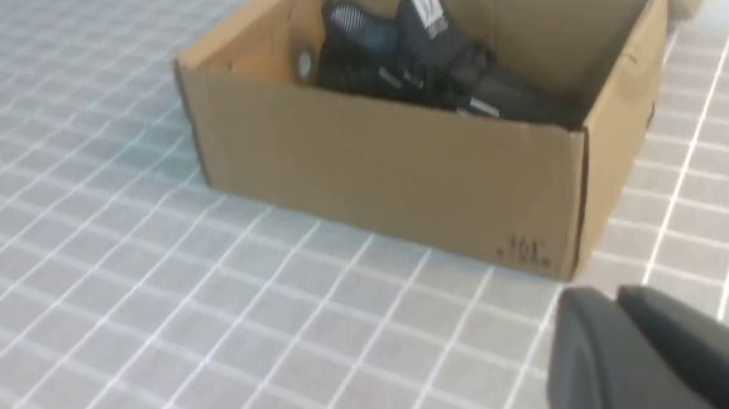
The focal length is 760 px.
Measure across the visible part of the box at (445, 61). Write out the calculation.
Actual size ≈ 34.5 cm
Edge pixels: (241, 8), (649, 115)
Size in pixels = √((649 − 241)² + (115 − 8)²) = 422 px
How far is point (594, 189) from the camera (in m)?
0.49
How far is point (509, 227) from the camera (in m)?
0.52
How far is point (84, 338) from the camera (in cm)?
55.1
